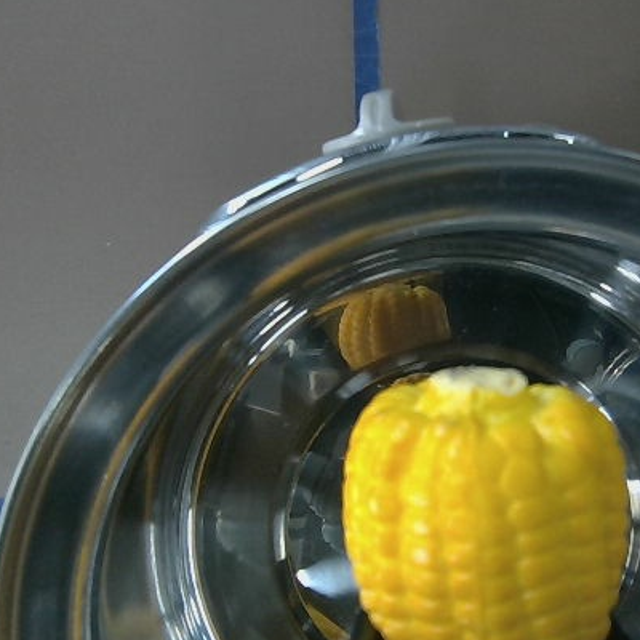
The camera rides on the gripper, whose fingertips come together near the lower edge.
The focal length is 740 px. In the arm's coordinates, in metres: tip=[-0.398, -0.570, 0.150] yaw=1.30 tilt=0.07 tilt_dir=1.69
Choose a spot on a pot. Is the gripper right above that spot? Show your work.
Pot: pixel (188, 589)
Where the gripper would land: (475, 617)
Offset right in the image ≈ -0.076 m
Offset up in the image ≈ -0.016 m (measured parallel to the ground, though from here the point appears above the landing spot)
Image right, in the arm's axes = (cos(yaw), sin(yaw)) = (cos(1.30), sin(1.30)) = (0.267, 0.964)
Image up, in the arm's axes = (-sin(yaw), cos(yaw)) = (-0.964, 0.267)
Move = offset right × image right + offset up × image up = -0.076 × (0.267, 0.964) + (-0.016) × (-0.964, 0.267) = (-0.005, -0.078) m
Target = tip + move = (-0.398, -0.570) + (-0.005, -0.078) = (-0.403, -0.648) m
Distance to move = √((-0.005)² + (-0.078)²) = 0.078 m
Lined up (within 0.02 m)? 0.078 ≥ 0.02, so no
